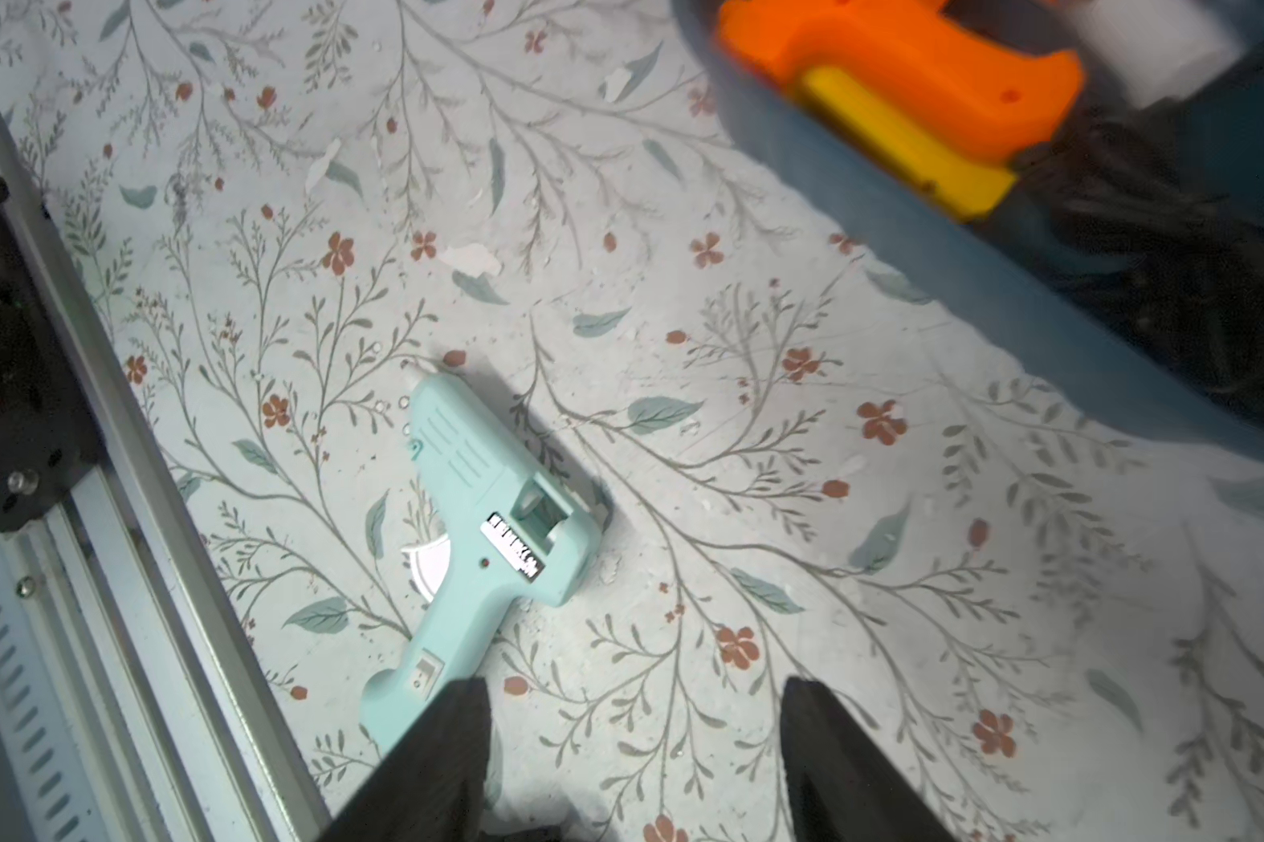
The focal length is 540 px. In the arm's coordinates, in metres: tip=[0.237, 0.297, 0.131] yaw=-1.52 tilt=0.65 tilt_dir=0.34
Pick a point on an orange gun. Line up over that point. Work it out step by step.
Orange gun: pixel (845, 4)
Spot straight below the gripper: (700, 597)
Gap right in the image ≈ 0.055 m
Gap up in the image ≈ 0.181 m
Image right, in the arm's axes = (cos(yaw), sin(yaw)) = (cos(-1.52), sin(-1.52)) = (0.051, -0.999)
Image up, in the arm's axes = (-sin(yaw), cos(yaw)) = (0.999, 0.051)
Move = gap right * image right + gap up * image up = 0.055 * (0.051, -0.999) + 0.181 * (0.999, 0.051) = (0.184, -0.046) m
Target = tip + move = (0.237, 0.297) + (0.184, -0.046) = (0.421, 0.251) m
Length of the move = sqrt(0.184^2 + (-0.046)^2) = 0.190 m
Lined up before the move (within 0.02 m)? 0.190 >= 0.02, so no
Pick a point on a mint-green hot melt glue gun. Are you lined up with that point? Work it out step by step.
Mint-green hot melt glue gun: pixel (513, 549)
Spot straight below the gripper: (700, 597)
Gap right in the image ≈ -0.067 m
Gap up in the image ≈ 0.017 m
Image right, in the arm's axes = (cos(yaw), sin(yaw)) = (cos(-1.52), sin(-1.52)) = (0.051, -0.999)
Image up, in the arm's axes = (-sin(yaw), cos(yaw)) = (0.999, 0.051)
Move = gap right * image right + gap up * image up = -0.067 * (0.051, -0.999) + 0.017 * (0.999, 0.051) = (0.014, 0.068) m
Target = tip + move = (0.237, 0.297) + (0.014, 0.068) = (0.251, 0.365) m
Length of the move = sqrt(0.014^2 + 0.068^2) = 0.069 m
Lined up (within 0.02 m)? 0.069 >= 0.02, so no
